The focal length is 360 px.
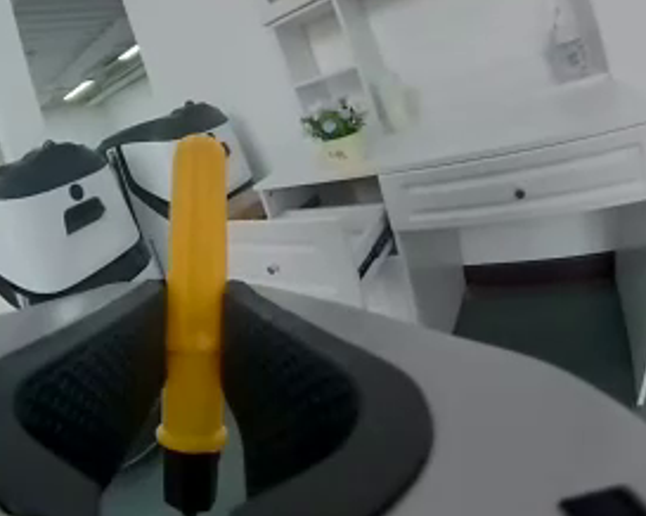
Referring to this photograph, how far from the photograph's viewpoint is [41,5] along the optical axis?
1973 mm

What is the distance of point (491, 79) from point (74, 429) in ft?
4.489

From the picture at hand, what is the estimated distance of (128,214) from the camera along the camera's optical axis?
3.789 feet

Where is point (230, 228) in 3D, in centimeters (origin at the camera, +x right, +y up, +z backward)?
(-22.0, 6.5, -87.4)

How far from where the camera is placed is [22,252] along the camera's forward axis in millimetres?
793

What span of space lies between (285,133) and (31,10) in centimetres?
289.2

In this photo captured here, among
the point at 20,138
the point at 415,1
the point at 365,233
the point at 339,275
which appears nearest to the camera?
the point at 339,275

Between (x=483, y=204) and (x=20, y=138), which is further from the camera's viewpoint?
(x=20, y=138)

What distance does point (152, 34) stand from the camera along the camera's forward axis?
1637 mm

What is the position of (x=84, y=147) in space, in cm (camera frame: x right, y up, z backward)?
(-78.5, 32.3, -97.9)

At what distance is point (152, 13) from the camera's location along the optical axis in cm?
154.9

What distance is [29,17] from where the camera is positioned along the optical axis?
2.062m

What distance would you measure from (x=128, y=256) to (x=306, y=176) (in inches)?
25.94

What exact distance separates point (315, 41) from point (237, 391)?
1.489 meters

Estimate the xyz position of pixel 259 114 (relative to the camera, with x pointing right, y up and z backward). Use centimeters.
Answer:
(-28.3, 66.9, -161.2)

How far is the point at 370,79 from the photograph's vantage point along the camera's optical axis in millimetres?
1110

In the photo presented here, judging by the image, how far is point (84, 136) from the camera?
3.903 meters

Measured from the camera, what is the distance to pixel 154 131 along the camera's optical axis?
1239 millimetres

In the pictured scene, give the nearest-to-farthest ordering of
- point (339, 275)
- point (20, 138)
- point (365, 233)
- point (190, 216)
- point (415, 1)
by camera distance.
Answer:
point (190, 216), point (339, 275), point (365, 233), point (415, 1), point (20, 138)

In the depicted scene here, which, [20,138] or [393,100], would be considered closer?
[393,100]

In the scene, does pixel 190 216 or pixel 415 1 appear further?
pixel 415 1

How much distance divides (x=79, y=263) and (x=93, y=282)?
80mm
